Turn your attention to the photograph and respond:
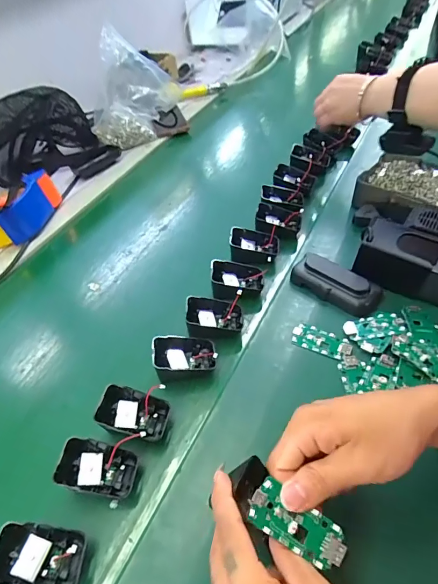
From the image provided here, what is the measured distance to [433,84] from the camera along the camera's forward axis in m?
0.470

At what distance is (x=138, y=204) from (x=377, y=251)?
0.587 m

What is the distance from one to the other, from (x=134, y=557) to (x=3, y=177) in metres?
0.747

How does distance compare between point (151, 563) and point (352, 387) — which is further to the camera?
point (352, 387)

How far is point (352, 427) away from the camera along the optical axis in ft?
0.841

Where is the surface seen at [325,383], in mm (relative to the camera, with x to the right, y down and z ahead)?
(111, 97, 402)

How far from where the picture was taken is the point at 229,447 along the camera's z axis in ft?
1.178

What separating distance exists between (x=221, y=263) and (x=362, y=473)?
310mm

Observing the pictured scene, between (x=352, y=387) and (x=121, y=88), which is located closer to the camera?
(x=352, y=387)

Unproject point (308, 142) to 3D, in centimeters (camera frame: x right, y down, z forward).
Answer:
(16.4, -27.6, 71.7)

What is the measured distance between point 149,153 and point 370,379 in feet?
2.298

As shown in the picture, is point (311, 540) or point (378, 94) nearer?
point (311, 540)

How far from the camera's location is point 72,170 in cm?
75.9

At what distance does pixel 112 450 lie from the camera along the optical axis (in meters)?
0.346

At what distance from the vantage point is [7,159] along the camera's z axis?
0.762 m

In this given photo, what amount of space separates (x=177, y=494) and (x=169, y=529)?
0.089 feet

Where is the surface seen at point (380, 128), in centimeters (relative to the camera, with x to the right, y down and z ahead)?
(29.5, -29.8, 71.9)

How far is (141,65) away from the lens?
77.3cm

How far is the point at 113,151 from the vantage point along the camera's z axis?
80.0cm

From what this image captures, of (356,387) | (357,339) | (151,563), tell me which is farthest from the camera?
(357,339)

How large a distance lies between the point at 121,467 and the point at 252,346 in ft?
0.609

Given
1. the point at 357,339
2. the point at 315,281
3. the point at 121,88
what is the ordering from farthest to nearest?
the point at 121,88 → the point at 315,281 → the point at 357,339

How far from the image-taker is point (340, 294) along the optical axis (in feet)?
1.523
